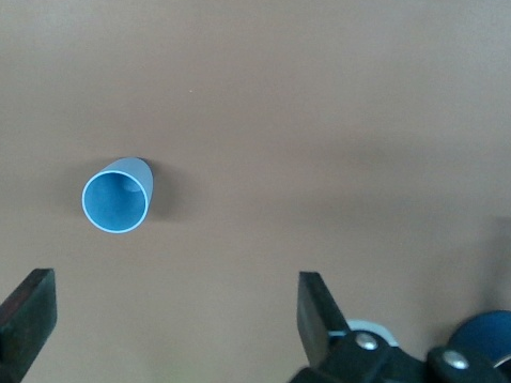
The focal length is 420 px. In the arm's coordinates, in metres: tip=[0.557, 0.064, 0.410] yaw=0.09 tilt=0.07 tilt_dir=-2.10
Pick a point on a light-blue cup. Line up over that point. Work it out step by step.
Light-blue cup: at (115, 196)
Where the gripper would land: (209, 122)
Error right in the picture: about -0.127 m
Error up in the picture: about -0.095 m
Picture right, in the arm's axes = (cos(yaw), sin(yaw)) = (cos(0.09), sin(0.09)) = (0.996, 0.090)
Picture up, in the arm's axes = (-sin(yaw), cos(yaw)) = (-0.090, 0.996)
Move = error right * picture right + error up * picture up = -0.127 * (0.996, 0.090) + (-0.095) * (-0.090, 0.996) = (-0.118, -0.106) m
New position = tip + move = (0.557, 0.064) + (-0.118, -0.106) = (0.439, -0.042) m
Length of the move = sqrt((-0.118)^2 + (-0.106)^2) = 0.159 m
Lined up to begin with (within 0.02 m)? 0.159 >= 0.02, so no
